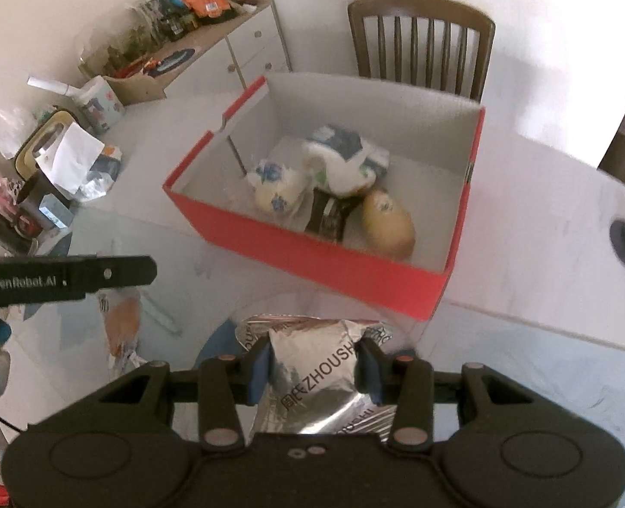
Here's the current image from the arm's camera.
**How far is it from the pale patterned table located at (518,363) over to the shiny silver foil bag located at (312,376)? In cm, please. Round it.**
24

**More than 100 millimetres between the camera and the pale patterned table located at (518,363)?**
Yes.

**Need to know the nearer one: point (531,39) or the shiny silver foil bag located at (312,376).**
shiny silver foil bag located at (312,376)

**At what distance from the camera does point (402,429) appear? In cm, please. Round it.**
6

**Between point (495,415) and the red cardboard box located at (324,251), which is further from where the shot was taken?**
red cardboard box located at (324,251)

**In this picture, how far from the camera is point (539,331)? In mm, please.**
250

